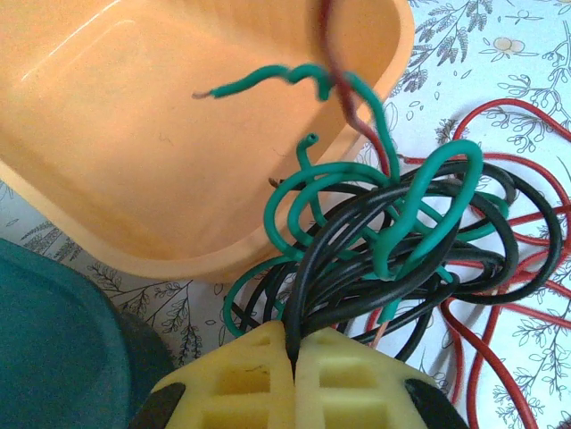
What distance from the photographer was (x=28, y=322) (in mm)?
169

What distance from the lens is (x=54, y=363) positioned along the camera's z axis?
160 mm

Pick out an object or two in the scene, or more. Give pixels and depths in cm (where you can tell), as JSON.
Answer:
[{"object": "orange tub", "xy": [134, 134], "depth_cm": 20.8}, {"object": "black cable", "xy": [299, 295]}]

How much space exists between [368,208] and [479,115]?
147 millimetres

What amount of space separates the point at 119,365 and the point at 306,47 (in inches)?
7.34

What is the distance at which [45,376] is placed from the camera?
15.9 centimetres

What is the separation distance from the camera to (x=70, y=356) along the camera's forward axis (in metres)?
0.16

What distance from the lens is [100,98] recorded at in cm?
22.2

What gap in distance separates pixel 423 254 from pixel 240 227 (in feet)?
0.36

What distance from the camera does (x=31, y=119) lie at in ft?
0.72

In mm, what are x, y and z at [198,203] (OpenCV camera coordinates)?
(-48, -6, 186)

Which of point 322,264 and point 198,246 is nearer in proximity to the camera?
point 322,264

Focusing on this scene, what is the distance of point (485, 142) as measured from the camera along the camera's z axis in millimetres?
185

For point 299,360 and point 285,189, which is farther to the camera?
point 285,189

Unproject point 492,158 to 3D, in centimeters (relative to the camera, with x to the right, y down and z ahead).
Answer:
(10.6, -2.9, 18.0)

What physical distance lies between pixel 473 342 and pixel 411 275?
0.292 feet

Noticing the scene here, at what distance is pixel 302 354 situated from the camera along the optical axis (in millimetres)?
73

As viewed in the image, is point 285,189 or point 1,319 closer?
point 285,189
